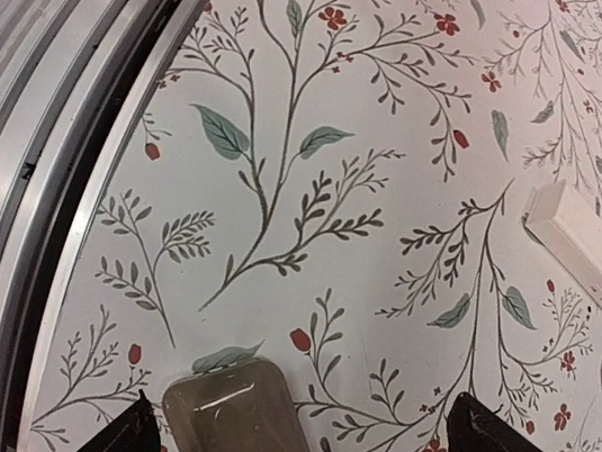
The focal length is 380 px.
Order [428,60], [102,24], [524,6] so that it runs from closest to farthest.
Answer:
[102,24] → [428,60] → [524,6]

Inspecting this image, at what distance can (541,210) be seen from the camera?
181 millimetres

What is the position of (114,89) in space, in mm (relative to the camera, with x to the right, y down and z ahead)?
(-90, -66, 162)

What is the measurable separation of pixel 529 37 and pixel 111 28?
275 mm

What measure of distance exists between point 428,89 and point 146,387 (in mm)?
201

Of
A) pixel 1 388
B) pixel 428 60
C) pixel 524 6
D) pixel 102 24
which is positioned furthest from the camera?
pixel 524 6

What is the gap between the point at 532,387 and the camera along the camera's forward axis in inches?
6.91

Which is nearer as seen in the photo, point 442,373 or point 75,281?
point 75,281

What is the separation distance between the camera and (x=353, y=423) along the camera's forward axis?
155mm

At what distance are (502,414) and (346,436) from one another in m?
0.089

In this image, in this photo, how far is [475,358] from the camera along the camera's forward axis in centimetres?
17.1

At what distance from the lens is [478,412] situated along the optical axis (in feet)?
0.257

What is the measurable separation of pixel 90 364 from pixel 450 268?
0.170m

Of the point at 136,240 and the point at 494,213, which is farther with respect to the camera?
the point at 494,213

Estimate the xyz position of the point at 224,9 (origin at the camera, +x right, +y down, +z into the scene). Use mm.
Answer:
(-40, -114, 178)

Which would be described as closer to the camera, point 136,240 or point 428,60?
point 136,240

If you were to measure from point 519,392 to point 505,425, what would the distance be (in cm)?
13.4

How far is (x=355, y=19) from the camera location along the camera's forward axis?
193 millimetres

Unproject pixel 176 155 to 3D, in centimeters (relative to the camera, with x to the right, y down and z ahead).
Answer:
(-5.5, -3.1, 16.0)

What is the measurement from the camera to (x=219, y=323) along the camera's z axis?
0.498 feet

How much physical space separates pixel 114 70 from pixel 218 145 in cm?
6.9

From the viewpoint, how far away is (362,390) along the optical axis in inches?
6.23

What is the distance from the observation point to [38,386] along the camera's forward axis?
13.0 cm
